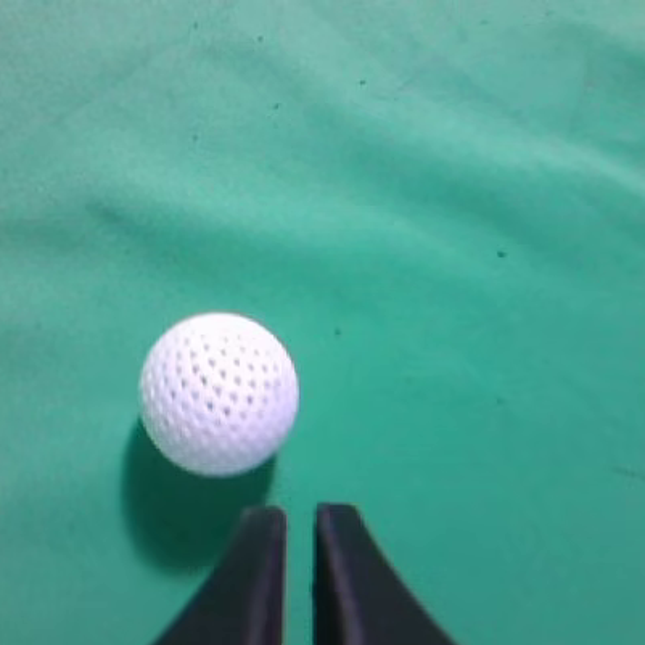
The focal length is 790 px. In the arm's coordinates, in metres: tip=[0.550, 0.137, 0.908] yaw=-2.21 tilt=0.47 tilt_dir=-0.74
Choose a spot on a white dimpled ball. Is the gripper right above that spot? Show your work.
White dimpled ball: pixel (217, 377)
Where the gripper would land: (283, 506)
Offset right in the image ≈ -0.017 m
Offset up in the image ≈ 0.033 m
Image right, in the arm's axes = (cos(yaw), sin(yaw)) = (cos(-2.21), sin(-2.21)) = (-0.597, -0.803)
Image up, in the arm's axes = (-sin(yaw), cos(yaw)) = (0.803, -0.597)
Move = offset right · image right + offset up · image up = -0.017 · (-0.597, -0.803) + 0.033 · (0.803, -0.597) = (0.037, -0.006) m
Goal = tip + move = (0.550, 0.137) + (0.037, -0.006) = (0.587, 0.131) m
Length of the move = √(0.037² + (-0.006)²) = 0.037 m
Lined up (within 0.02 m)? 0.037 ≥ 0.02, so no
